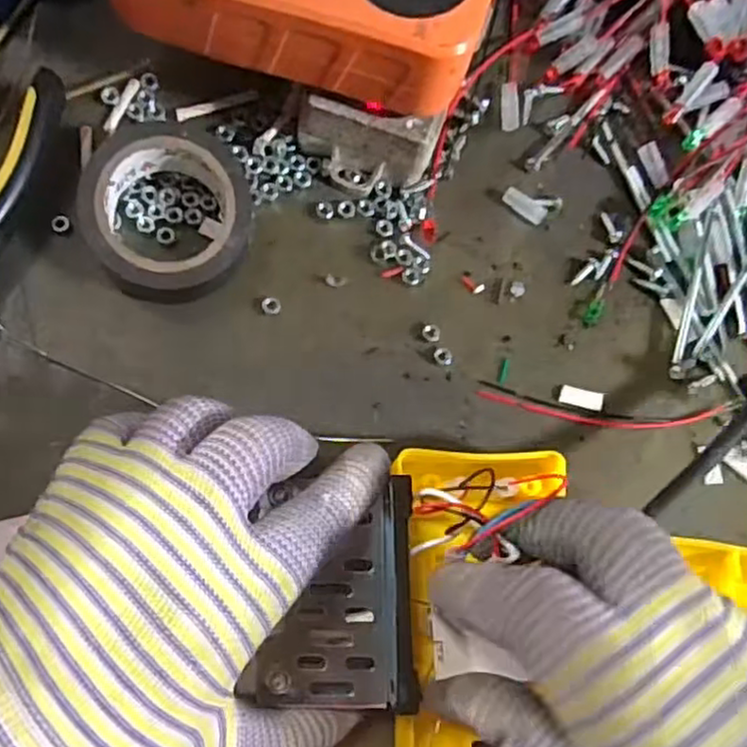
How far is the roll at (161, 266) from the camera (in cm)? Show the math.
Endpoints: (74, 212), (253, 212)
Real size: about 6.7 cm
Apparent size = 253 - 74 = 179 px
Focal length: about 670 px
Distance = focal length * real size / apparent size = 670 * 6.7 / 179 = 25.1 cm
